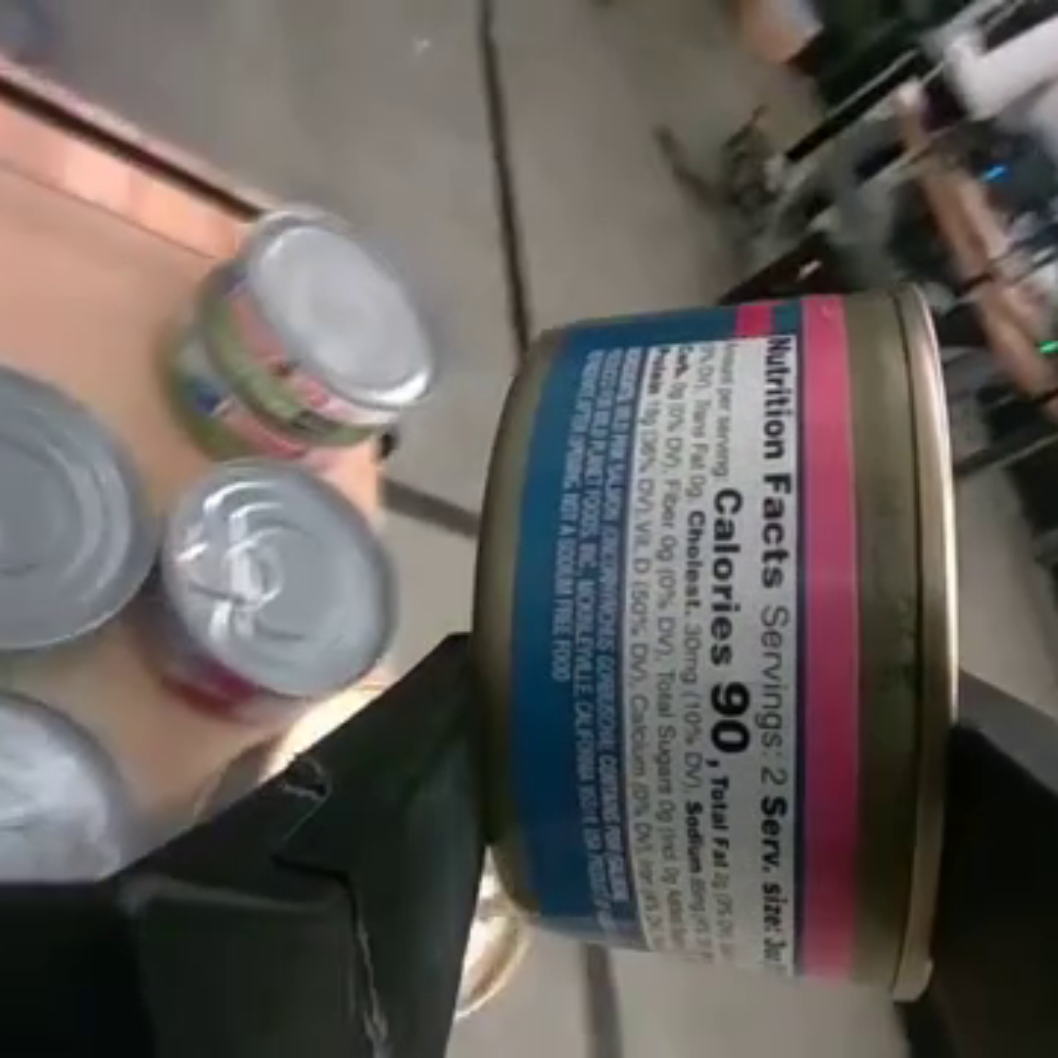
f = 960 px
### If you stood in front of the camera facing into its lens, which hand would be on the side of the silver-topped can seen at <312, 333>: right or left?
right

### Is the silver-topped can seen at <312, 333> the wrong answer to 'which is more to the left in this image, the silver-topped can seen at <312, 333> or the tuna can seen at <718, 633>?'
no

### To get the tuna can seen at <718, 633> sharp after focusing on the silver-topped can seen at <312, 333>, would the focus have to move closer in?
yes

